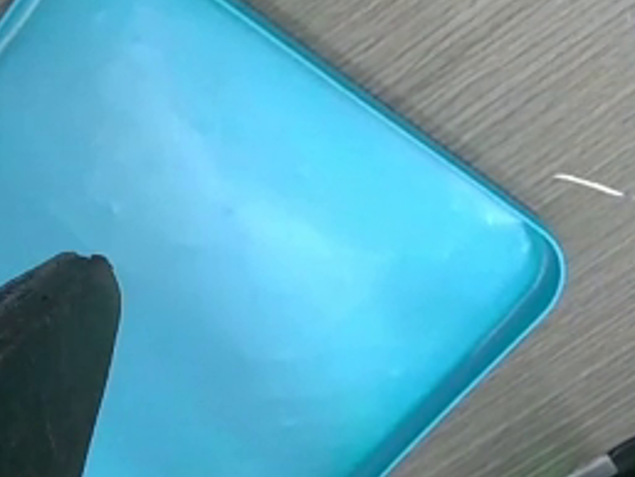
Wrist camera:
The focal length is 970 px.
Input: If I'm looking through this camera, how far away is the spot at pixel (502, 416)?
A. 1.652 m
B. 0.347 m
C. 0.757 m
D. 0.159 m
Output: B.
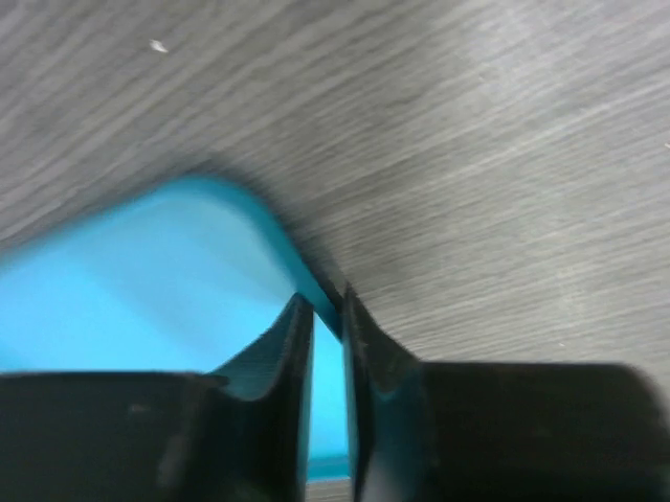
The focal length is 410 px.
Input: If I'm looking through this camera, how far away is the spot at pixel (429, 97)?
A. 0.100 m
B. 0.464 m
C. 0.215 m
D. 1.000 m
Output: A.
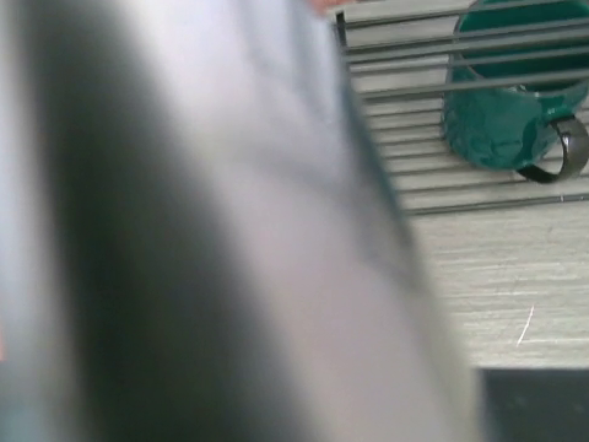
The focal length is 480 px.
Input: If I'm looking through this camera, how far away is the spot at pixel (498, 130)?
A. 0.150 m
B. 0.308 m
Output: B.
